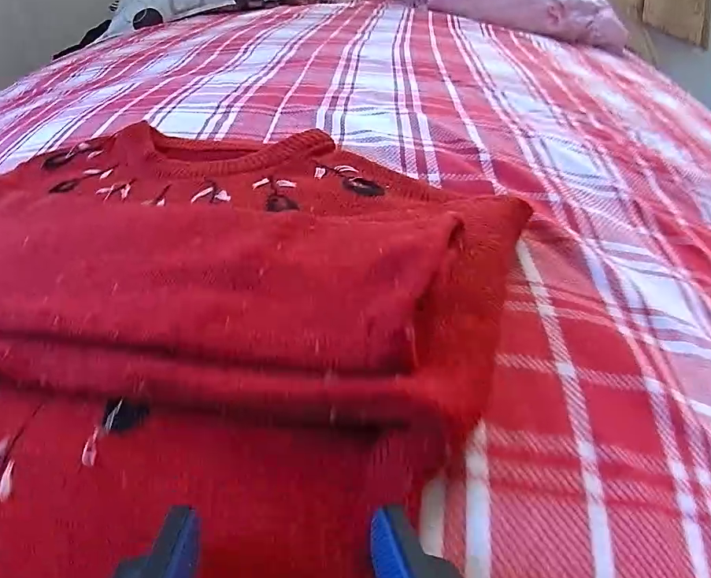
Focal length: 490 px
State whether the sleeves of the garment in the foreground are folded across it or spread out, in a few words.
Folded across it

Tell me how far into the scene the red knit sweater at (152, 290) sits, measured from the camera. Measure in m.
0.188 metres

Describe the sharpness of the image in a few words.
Soft and slightly blurry

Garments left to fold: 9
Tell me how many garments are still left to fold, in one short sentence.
There are 9 garments left to fold.

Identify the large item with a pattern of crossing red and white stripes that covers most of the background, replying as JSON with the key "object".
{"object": "plaid bed cover"}

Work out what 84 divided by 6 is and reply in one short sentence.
84 divided by 6 is 14.

